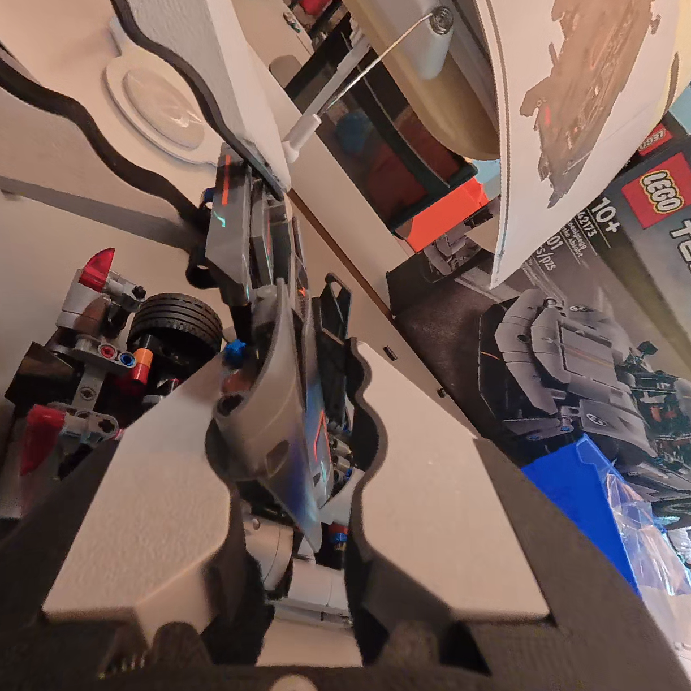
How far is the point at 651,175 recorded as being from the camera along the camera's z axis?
386 mm

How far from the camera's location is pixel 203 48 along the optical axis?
0.099 m

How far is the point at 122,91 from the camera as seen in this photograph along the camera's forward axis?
1.007ft

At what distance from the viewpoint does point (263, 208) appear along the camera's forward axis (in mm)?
119

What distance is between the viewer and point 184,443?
0.286 feet

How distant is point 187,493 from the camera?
75mm

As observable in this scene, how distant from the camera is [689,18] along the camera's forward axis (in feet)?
1.026

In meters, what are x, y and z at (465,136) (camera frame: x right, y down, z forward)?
(0.060, -0.109, 0.265)

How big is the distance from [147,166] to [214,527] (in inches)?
11.44

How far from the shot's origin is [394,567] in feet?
0.218

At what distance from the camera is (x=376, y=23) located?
9.63 inches

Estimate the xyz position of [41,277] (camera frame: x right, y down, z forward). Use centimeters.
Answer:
(-14.4, -3.1, 20.2)

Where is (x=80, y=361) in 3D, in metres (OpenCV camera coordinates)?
(-0.100, 0.007, 0.159)

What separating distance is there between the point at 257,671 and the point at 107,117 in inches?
13.17
